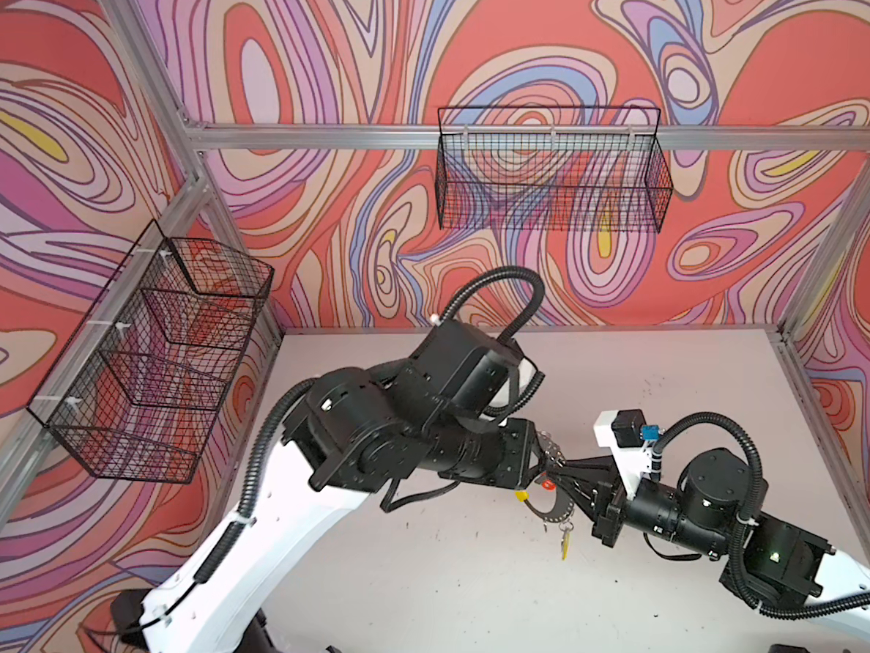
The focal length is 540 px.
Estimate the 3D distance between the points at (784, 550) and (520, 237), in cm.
78.7
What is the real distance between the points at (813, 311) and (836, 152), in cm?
35.3
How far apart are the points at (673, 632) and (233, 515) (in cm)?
69.8
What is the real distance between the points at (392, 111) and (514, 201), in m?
0.269
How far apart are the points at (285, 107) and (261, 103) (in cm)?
3.9
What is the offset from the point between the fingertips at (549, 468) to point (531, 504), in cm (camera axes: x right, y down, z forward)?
-2.0, 5.4, 5.0
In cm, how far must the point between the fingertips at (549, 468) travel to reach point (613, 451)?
10.9
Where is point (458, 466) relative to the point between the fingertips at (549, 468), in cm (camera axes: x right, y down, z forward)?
-9.2, -2.9, -16.9
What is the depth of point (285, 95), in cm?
89.0
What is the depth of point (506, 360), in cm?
42.4
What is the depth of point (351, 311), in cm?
124.4
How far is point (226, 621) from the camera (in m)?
0.392
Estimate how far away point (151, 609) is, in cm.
38.8
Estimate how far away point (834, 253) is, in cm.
110.9
